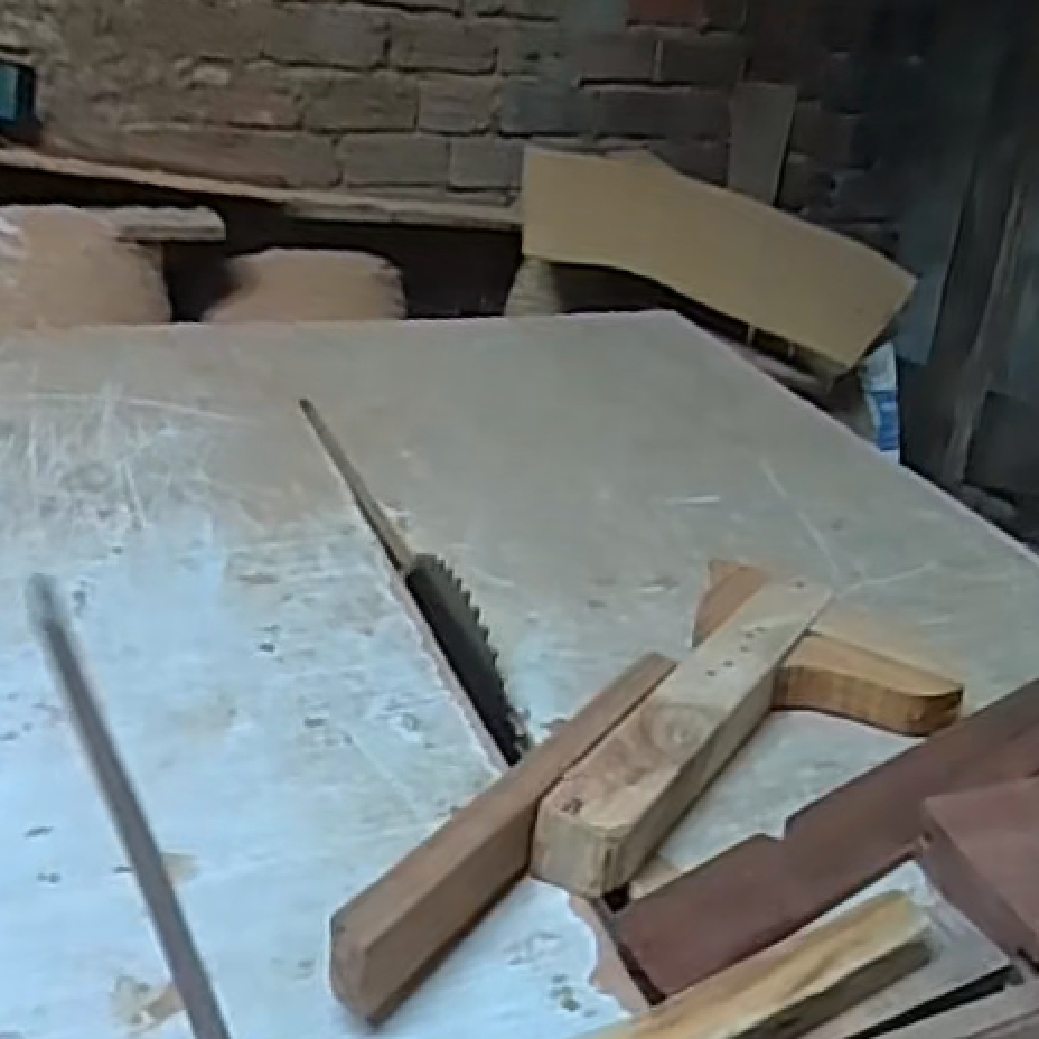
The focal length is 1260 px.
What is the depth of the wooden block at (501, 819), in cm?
55.1
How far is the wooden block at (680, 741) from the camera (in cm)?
63.9
